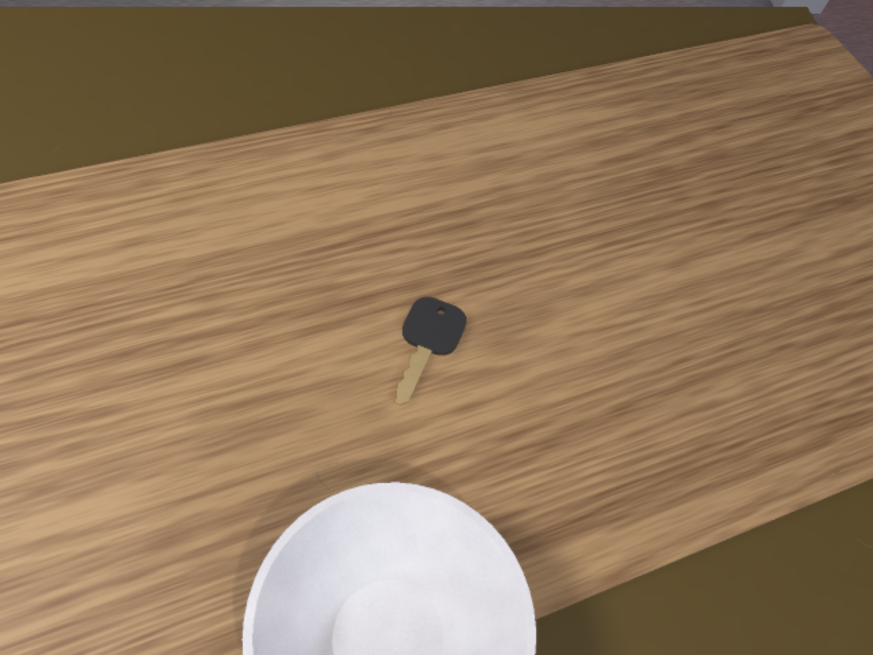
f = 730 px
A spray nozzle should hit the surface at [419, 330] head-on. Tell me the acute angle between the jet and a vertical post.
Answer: About 0°.
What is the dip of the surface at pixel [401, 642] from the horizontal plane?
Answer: About 0°.
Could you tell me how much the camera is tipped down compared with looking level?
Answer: About 59°.
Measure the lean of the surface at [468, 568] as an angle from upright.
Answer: About 39°.
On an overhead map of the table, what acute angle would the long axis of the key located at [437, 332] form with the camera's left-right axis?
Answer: About 68°.
